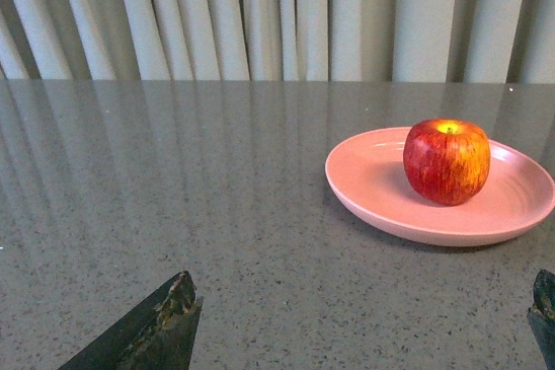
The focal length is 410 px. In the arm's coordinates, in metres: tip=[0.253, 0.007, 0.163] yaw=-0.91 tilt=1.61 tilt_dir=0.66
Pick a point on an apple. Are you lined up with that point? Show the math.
Apple: pixel (446, 155)
Going straight down, the gripper lands: below the image
Gap right in the image ≈ 0.090 m
Gap up in the image ≈ 0.207 m
Image right, in the arm's axes = (cos(yaw), sin(yaw)) = (cos(-0.91), sin(-0.91)) = (0.614, -0.790)
Image up, in the arm's axes = (-sin(yaw), cos(yaw)) = (0.790, 0.614)
Move = gap right * image right + gap up * image up = 0.090 * (0.614, -0.790) + 0.207 * (0.790, 0.614) = (0.219, 0.056) m
Goal = tip + move = (0.253, 0.007) + (0.219, 0.056) = (0.472, 0.063) m
Distance to move = sqrt(0.219^2 + 0.056^2) = 0.226 m
Lined up (within 0.02 m)? 0.226 >= 0.02, so no
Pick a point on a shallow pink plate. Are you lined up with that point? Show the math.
Shallow pink plate: pixel (365, 170)
Going straight down, the gripper lands: below the image
Gap right in the image ≈ 0.038 m
Gap up in the image ≈ 0.277 m
Image right, in the arm's axes = (cos(yaw), sin(yaw)) = (cos(-0.91), sin(-0.91)) = (0.614, -0.790)
Image up, in the arm's axes = (-sin(yaw), cos(yaw)) = (0.790, 0.614)
Move = gap right * image right + gap up * image up = 0.038 * (0.614, -0.790) + 0.277 * (0.790, 0.614) = (0.242, 0.140) m
Goal = tip + move = (0.253, 0.007) + (0.242, 0.140) = (0.495, 0.147) m
Distance to move = sqrt(0.242^2 + 0.140^2) = 0.280 m
Lined up (within 0.02 m)? 0.280 >= 0.02, so no
